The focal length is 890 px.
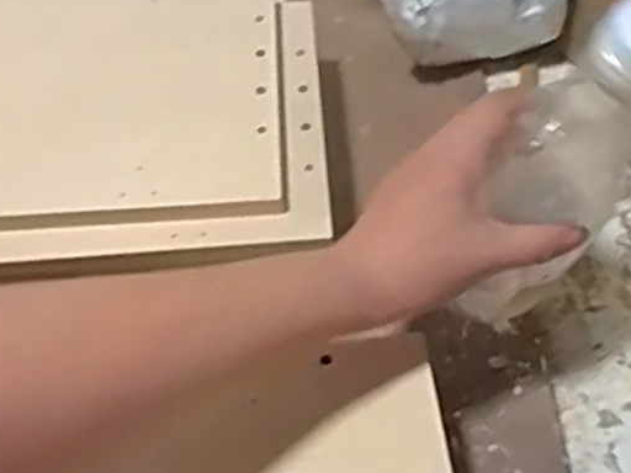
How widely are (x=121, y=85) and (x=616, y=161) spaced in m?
0.322

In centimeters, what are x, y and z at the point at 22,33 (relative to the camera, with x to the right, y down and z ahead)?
(-20.2, -14.0, 61.2)

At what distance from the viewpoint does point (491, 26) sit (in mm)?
631

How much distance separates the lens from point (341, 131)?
64.9cm

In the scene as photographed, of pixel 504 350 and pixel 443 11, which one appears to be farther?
pixel 443 11

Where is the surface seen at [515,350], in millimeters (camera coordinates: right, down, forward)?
(122, 69, 544)

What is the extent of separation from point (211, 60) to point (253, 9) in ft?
0.167

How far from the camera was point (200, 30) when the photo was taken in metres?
0.585

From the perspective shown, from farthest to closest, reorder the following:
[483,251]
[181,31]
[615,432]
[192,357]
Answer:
[181,31], [615,432], [483,251], [192,357]

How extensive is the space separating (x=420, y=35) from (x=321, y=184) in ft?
0.518

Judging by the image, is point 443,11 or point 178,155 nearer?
point 178,155

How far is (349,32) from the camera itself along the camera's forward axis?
2.313 ft

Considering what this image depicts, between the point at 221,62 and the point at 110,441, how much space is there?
302mm

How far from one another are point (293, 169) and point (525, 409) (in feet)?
0.642

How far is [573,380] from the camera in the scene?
54.9 centimetres

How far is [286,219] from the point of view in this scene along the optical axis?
0.509m

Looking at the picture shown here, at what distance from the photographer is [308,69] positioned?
58.2 centimetres

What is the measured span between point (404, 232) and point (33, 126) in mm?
296

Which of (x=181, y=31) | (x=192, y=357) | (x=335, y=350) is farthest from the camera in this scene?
(x=181, y=31)

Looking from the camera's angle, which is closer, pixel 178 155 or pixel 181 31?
pixel 178 155

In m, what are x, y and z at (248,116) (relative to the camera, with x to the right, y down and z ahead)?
(-0.040, -0.073, 0.536)

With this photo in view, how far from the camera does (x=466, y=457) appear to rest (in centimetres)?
50.7

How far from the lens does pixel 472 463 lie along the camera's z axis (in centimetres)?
50.5
